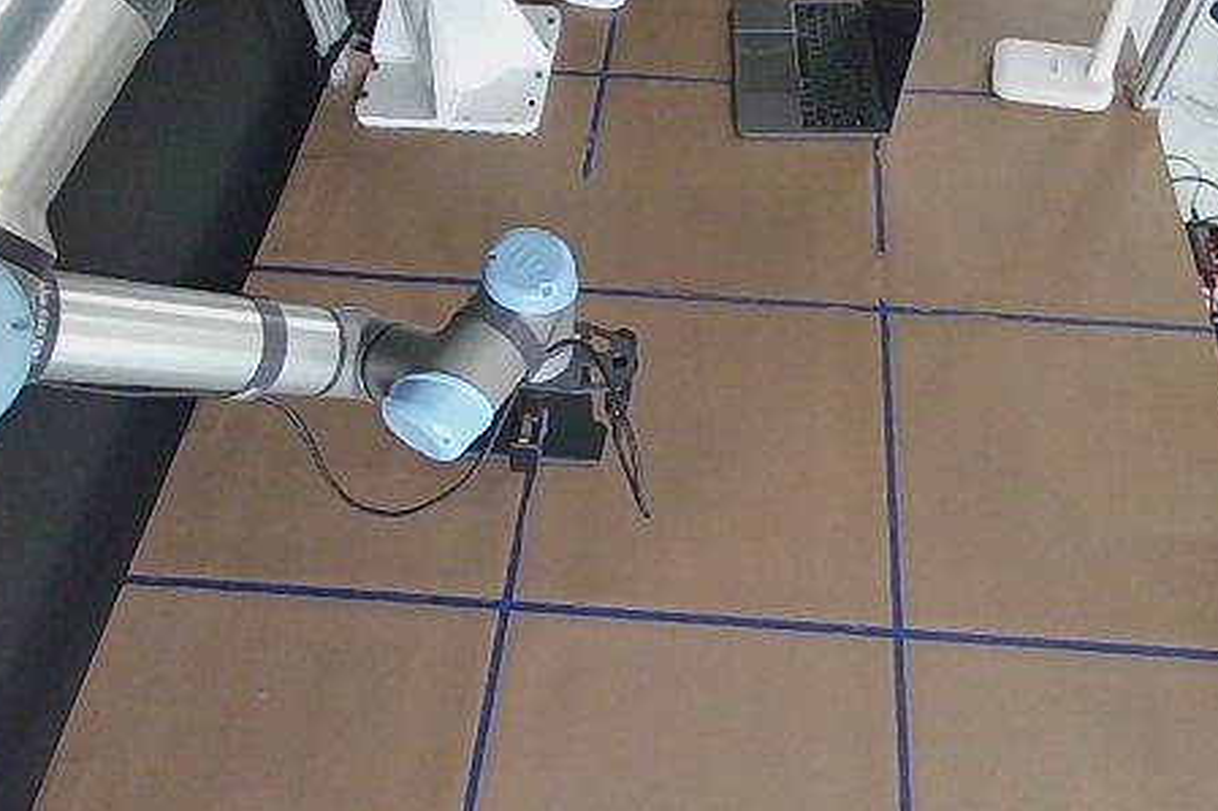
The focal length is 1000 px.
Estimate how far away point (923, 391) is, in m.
1.169
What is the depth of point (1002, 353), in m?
1.200
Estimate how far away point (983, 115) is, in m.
1.443
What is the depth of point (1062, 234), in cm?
130.8
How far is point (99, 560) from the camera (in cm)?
114.9
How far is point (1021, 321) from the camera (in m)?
1.225
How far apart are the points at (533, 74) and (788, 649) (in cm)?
89.1
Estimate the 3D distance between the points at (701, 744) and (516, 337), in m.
0.438
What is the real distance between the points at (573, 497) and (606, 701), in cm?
21.9
